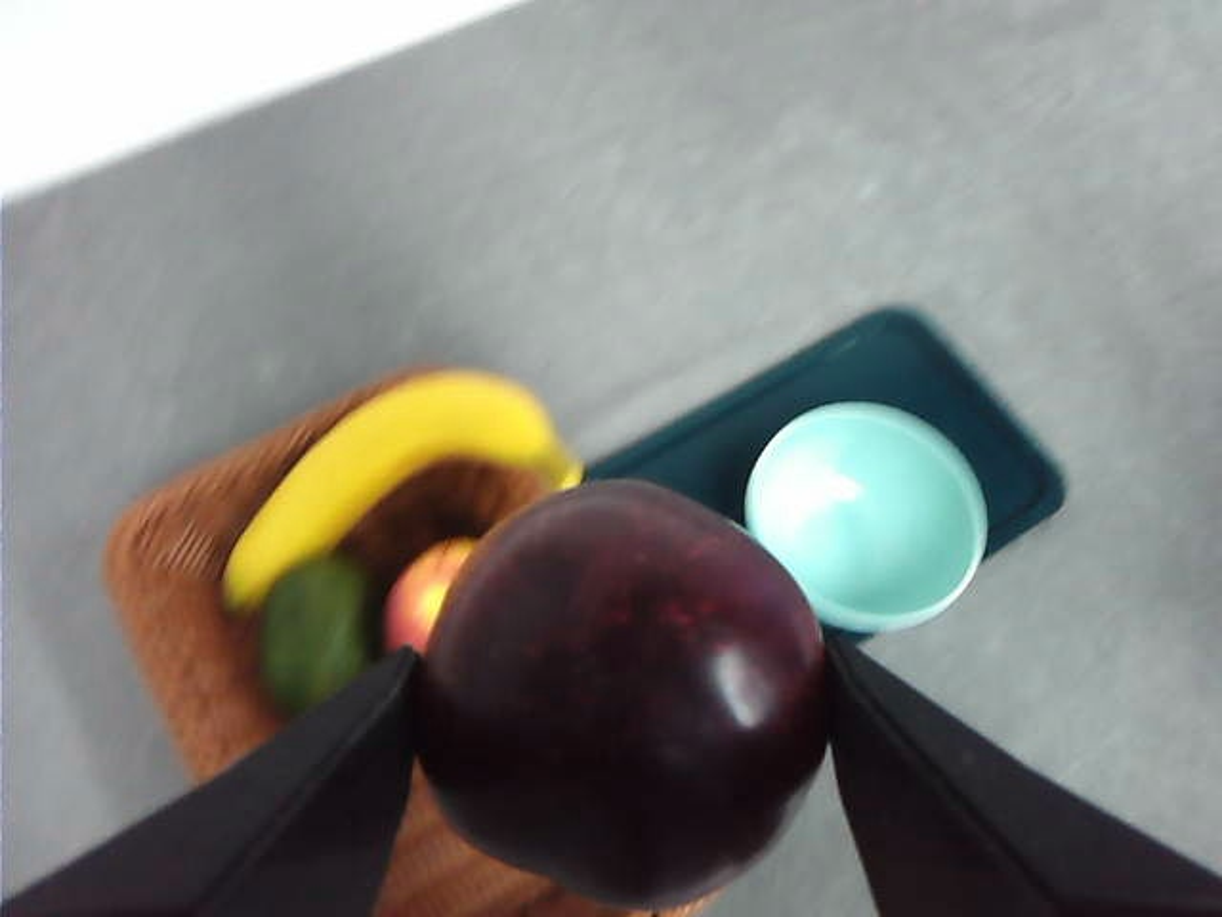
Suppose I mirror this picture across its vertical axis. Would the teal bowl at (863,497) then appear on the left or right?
left

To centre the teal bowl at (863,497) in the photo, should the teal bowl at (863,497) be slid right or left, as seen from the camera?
left

